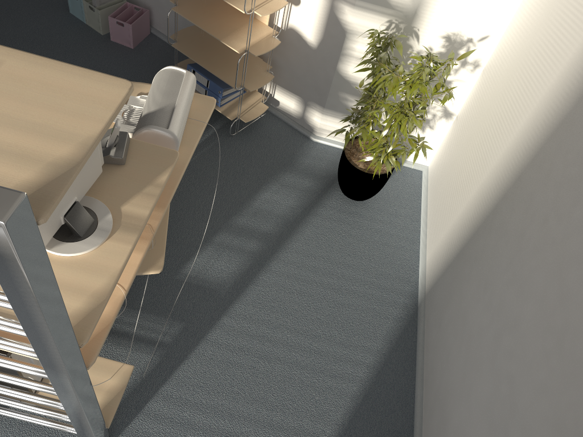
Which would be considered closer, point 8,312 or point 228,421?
point 8,312

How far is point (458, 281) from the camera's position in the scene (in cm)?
238

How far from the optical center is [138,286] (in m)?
2.55

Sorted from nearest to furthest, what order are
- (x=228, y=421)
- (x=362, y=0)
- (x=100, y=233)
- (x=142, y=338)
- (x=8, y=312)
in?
(x=8, y=312), (x=100, y=233), (x=228, y=421), (x=142, y=338), (x=362, y=0)

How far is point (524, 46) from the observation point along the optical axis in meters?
2.36

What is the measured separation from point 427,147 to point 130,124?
4.96 feet

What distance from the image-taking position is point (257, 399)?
2.31m

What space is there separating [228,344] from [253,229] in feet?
2.35

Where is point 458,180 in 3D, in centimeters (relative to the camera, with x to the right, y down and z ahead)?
(92, -21, 277)

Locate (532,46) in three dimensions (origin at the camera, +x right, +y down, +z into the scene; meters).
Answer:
(1.08, -0.77, 2.26)

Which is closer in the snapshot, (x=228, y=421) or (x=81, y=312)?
(x=81, y=312)

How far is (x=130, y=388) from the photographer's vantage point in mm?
2236

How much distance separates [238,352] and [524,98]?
1740 mm

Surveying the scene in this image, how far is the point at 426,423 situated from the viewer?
2308 millimetres

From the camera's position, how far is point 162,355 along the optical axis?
2.35 metres

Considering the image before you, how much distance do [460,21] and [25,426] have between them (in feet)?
9.23

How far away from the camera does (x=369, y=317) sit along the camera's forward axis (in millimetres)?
2684

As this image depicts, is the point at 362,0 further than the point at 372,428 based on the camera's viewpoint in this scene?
Yes

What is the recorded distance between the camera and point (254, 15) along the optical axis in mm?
3104

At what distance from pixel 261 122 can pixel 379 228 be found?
1109 millimetres

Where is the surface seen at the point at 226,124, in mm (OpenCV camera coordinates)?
(-435, -631, 3401)

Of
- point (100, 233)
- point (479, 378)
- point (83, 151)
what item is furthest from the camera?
point (479, 378)

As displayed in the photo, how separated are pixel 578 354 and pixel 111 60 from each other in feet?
11.1
